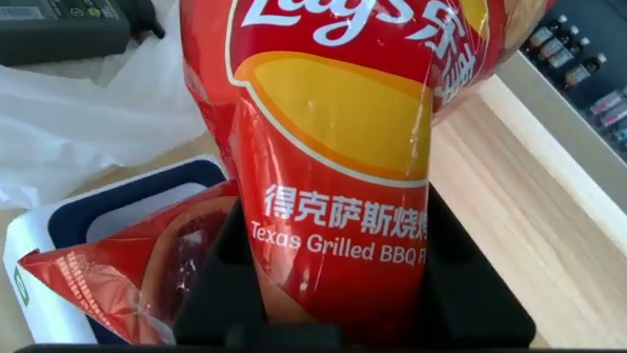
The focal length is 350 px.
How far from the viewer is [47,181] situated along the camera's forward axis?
0.567ft

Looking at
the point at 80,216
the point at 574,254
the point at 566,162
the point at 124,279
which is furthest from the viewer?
the point at 574,254

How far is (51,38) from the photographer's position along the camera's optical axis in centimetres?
24.0

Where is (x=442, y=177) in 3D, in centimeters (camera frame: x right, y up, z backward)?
(15.2, -0.1, -40.8)

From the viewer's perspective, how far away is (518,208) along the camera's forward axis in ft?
1.227

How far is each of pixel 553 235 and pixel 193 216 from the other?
39.8cm

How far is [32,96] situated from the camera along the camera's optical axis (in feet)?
0.486

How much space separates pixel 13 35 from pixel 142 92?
0.083 m

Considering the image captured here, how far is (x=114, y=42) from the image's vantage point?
27.6 centimetres

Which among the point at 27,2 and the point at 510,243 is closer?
the point at 27,2

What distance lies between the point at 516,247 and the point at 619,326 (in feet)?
0.412

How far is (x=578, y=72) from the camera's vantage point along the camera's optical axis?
1300 millimetres

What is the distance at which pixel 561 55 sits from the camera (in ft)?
4.309

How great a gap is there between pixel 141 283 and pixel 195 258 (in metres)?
0.014

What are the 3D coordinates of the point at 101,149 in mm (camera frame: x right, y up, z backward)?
(-112, 14, -180)

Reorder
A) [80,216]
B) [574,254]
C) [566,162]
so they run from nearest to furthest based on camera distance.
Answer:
[80,216], [566,162], [574,254]

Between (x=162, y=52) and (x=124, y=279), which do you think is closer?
(x=124, y=279)

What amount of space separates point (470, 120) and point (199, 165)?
0.290 meters

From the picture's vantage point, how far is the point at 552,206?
0.354 meters

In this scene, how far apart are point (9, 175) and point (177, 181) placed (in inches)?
2.93

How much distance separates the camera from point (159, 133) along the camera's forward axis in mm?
199

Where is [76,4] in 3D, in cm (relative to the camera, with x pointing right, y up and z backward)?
(-17.7, 12.8, -25.2)
